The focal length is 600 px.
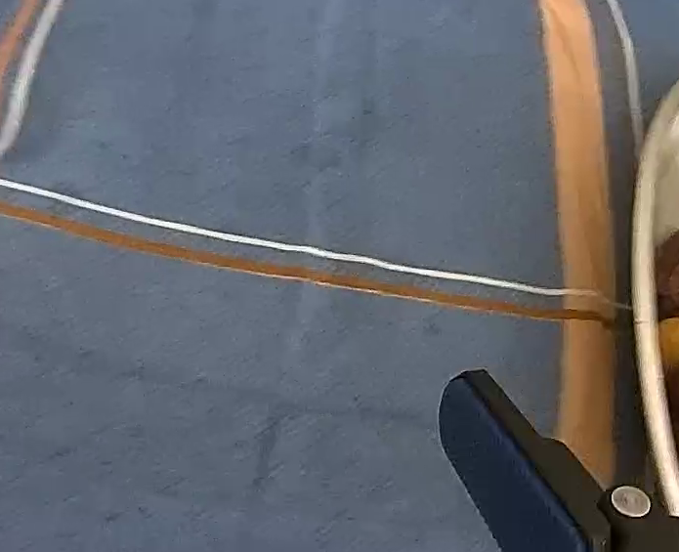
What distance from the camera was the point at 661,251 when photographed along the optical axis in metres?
0.20

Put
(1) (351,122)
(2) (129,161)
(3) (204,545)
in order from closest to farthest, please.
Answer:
(3) (204,545), (2) (129,161), (1) (351,122)

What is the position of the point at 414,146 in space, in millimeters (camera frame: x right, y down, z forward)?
(26, -42, 196)

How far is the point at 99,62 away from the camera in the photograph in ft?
0.58

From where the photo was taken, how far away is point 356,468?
0.16 meters

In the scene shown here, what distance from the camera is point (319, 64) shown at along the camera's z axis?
0.20 meters

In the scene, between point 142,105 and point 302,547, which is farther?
point 142,105

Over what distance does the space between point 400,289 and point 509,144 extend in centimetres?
7.0

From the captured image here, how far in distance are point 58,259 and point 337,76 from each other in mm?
110

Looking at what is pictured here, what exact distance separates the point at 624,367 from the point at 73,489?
17.7 centimetres

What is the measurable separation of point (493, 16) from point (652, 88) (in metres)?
0.08

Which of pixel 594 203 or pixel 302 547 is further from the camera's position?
pixel 594 203

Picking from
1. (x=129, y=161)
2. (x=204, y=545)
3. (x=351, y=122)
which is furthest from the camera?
(x=351, y=122)

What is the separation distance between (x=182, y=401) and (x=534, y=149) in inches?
5.77

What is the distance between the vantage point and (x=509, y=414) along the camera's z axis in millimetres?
99

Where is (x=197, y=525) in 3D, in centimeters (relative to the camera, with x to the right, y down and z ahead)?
(-3.4, 6.7, 14.7)

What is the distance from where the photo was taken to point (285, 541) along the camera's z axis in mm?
151

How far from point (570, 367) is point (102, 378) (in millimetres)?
144

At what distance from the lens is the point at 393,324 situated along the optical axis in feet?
0.58

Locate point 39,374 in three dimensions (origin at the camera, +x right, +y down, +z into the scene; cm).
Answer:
(-7.9, 2.9, 14.7)

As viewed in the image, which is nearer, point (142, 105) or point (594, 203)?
point (142, 105)

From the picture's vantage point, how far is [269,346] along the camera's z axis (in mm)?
166

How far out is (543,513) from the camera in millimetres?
81
